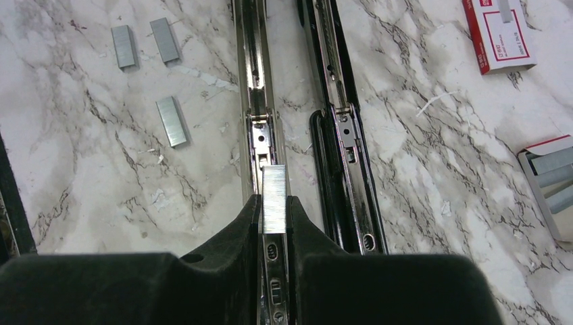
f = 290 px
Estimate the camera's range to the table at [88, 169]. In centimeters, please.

20.8 centimeters

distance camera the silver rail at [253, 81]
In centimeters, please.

19.5 centimeters

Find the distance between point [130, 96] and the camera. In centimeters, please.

21.8 centimeters

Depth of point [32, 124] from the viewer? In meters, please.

0.212 meters

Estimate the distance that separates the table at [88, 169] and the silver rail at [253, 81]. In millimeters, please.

134 millimeters

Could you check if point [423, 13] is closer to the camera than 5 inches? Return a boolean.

false

